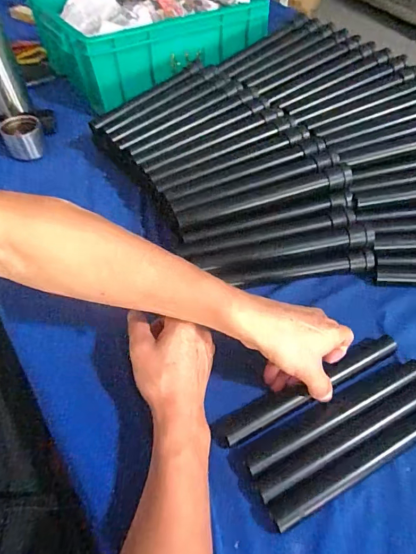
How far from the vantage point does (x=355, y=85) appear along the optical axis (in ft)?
2.111

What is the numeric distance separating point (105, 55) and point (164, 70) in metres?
0.126

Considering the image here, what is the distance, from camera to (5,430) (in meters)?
0.519

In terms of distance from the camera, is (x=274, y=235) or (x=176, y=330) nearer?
(x=176, y=330)

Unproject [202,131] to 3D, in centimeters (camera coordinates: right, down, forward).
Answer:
(-0.3, -22.8, 62.6)

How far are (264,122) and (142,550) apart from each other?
570 mm

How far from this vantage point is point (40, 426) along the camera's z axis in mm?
531

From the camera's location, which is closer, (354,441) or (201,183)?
(354,441)

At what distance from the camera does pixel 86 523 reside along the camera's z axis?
423 millimetres

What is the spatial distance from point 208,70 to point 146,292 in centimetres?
53.0

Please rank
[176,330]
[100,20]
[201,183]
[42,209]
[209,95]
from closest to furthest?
1. [42,209]
2. [176,330]
3. [201,183]
4. [209,95]
5. [100,20]

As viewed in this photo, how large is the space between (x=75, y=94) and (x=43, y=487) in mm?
746

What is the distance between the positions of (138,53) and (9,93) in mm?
236

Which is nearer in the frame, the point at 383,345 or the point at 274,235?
the point at 383,345

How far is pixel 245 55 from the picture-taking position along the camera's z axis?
74.4 centimetres

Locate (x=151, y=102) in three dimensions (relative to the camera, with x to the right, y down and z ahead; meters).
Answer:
(-0.087, -0.289, 0.675)

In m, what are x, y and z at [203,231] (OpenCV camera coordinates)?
(-0.001, -0.059, 0.523)

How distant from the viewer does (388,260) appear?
0.497 metres

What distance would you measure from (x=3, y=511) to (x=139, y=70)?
72.9 cm

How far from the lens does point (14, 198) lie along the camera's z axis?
13.77 inches

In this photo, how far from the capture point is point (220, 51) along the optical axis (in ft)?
2.687

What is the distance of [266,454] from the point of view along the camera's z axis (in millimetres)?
357

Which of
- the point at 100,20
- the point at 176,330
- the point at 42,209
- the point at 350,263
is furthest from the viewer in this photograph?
the point at 100,20
